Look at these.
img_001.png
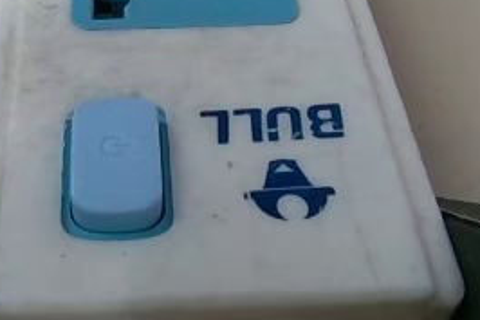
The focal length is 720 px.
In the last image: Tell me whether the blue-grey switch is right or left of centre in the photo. left
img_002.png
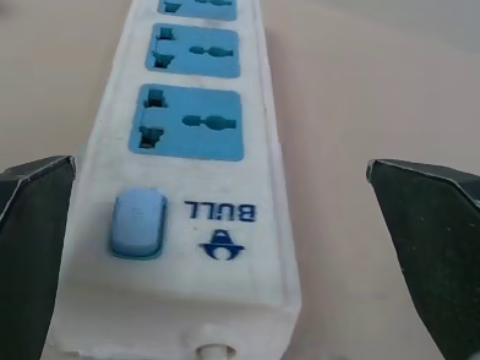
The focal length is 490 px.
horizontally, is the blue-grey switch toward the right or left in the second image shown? left
